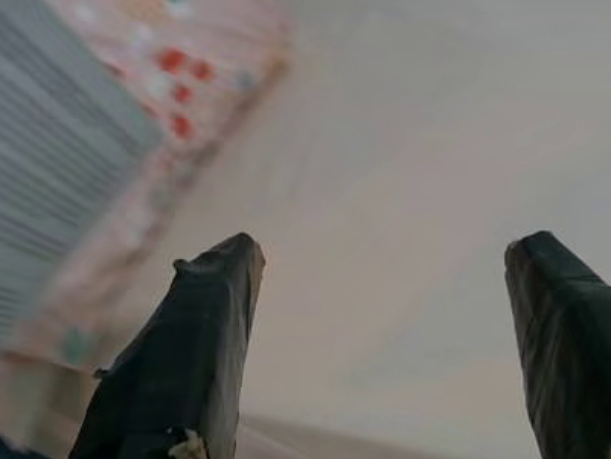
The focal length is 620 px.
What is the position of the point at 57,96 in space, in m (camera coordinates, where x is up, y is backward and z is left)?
(0.054, -0.252, 0.101)

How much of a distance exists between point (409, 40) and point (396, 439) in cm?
53.9

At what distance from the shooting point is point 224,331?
0.076m

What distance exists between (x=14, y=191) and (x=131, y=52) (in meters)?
0.381

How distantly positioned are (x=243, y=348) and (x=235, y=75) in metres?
0.632

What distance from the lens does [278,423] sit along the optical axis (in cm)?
43.9

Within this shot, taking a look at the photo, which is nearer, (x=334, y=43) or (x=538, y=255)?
(x=538, y=255)

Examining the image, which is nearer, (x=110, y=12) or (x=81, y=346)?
(x=81, y=346)

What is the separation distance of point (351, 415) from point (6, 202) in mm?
267

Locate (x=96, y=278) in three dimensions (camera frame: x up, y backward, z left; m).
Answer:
(-0.039, -0.519, 0.172)

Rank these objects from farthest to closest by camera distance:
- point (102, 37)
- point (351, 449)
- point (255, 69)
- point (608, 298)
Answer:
point (255, 69) → point (102, 37) → point (351, 449) → point (608, 298)

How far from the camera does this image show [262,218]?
582 mm

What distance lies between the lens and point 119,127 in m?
0.287

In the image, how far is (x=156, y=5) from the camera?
64.0 centimetres

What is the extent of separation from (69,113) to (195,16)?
448 millimetres

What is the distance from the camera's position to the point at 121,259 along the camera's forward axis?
1.788ft

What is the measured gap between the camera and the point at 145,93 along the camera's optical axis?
59.5 cm

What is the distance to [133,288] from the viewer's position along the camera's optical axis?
54.1 centimetres

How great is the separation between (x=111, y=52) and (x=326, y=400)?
1.243ft

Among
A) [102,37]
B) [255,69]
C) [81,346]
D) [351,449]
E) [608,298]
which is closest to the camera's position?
[608,298]

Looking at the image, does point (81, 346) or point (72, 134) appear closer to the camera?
point (72, 134)

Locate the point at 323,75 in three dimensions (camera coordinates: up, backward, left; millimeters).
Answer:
(193, -763, -23)

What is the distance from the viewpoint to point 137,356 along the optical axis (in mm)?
72
